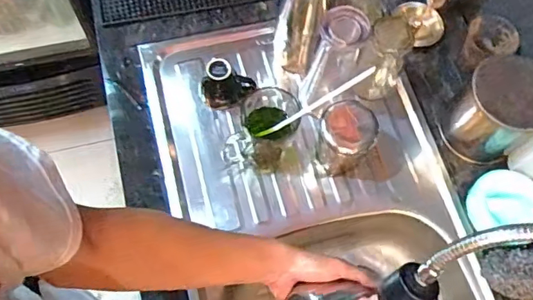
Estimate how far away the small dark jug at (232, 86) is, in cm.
72.1
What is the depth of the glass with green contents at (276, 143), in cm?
68.5
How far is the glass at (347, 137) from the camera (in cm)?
66.9
